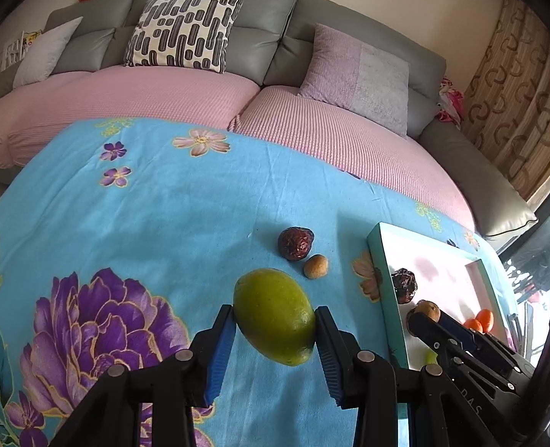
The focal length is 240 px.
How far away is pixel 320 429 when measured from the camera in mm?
126

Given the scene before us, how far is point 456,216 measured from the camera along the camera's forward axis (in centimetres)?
48.0

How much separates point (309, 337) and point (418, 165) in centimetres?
62.6

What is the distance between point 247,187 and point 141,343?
208 mm

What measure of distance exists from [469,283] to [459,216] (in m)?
0.27

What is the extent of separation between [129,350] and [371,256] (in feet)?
0.90

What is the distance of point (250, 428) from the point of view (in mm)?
118

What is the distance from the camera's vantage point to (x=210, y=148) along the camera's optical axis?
1.048 ft

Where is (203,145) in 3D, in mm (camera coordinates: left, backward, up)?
(103, -320, 117)

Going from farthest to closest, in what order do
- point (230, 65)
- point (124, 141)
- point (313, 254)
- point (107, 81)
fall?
point (230, 65) > point (107, 81) > point (124, 141) > point (313, 254)

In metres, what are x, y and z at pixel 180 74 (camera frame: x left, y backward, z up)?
(0.270, -0.551, 0.449)

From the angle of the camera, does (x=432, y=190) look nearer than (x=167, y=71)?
Yes

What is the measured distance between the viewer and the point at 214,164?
29.6cm

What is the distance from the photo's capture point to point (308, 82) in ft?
2.10

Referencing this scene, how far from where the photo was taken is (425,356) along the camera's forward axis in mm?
189

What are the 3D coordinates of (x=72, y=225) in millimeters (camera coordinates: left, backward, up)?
(208, -176, 6)

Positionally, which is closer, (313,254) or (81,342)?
(81,342)

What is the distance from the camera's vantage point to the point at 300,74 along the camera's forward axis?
2.474ft

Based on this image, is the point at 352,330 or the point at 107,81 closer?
the point at 352,330

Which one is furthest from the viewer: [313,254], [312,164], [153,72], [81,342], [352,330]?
[153,72]

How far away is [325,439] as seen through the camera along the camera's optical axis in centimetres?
12.0

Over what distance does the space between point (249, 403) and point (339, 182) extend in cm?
31.9

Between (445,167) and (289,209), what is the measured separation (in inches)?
30.14
